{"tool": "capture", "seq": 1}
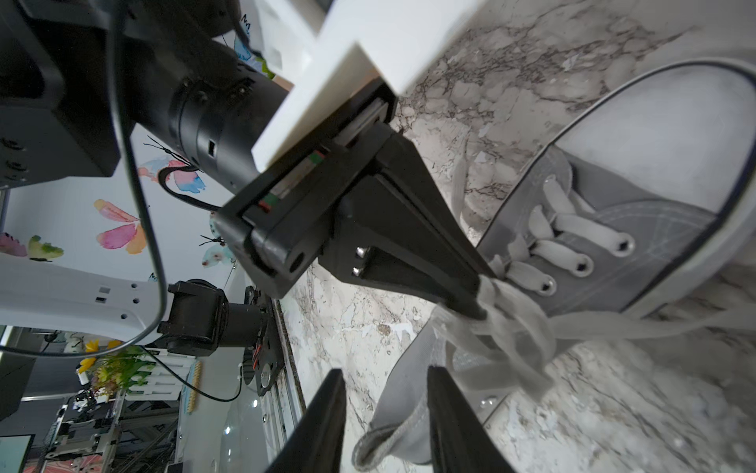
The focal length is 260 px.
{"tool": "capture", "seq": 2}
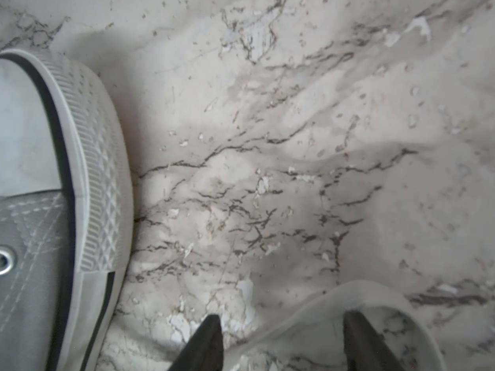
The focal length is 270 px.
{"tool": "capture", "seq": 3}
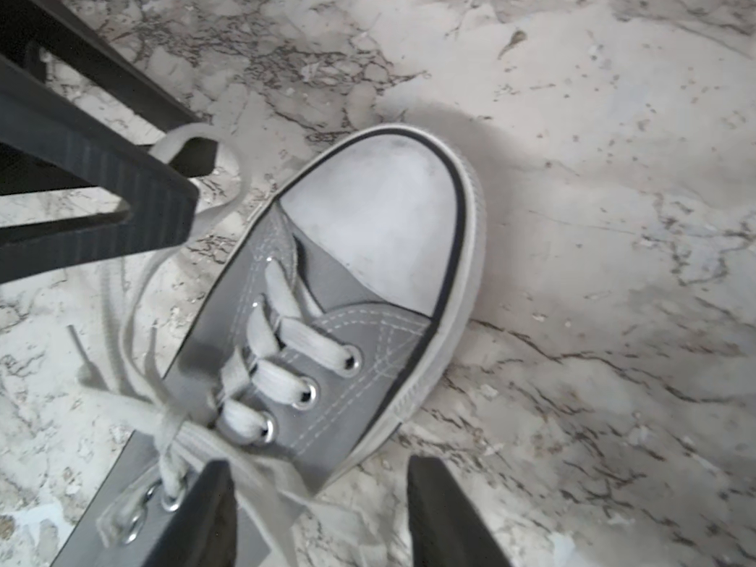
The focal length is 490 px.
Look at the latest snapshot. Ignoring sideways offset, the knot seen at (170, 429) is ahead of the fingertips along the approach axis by 0.04 meters.
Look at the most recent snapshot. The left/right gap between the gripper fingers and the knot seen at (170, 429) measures 0.04 meters left.
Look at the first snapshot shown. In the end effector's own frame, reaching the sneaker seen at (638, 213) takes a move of 0.10 meters right, 0.05 meters up and 0.04 meters forward.
